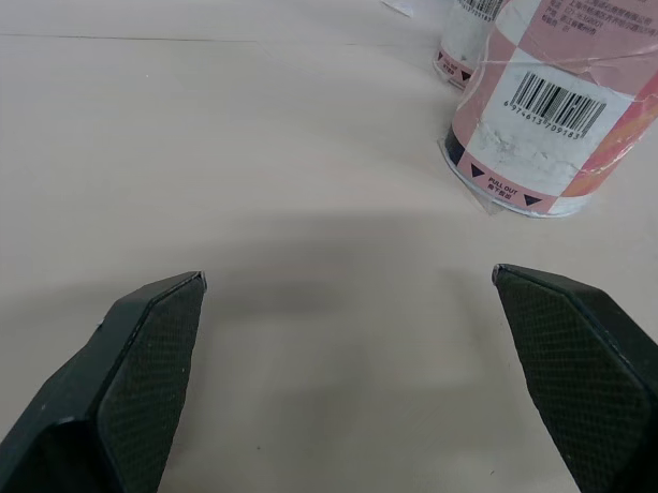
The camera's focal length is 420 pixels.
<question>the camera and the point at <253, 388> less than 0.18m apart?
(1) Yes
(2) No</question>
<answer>1</answer>
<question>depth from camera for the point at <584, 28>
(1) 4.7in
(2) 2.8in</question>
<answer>1</answer>
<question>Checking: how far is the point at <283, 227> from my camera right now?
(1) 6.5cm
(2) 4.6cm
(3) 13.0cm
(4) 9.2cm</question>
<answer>3</answer>
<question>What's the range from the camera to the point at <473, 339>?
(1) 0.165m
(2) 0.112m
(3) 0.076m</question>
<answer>2</answer>
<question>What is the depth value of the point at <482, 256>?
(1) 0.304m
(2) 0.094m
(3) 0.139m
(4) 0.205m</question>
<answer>3</answer>
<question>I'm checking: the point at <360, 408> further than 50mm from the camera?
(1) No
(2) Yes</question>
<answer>2</answer>
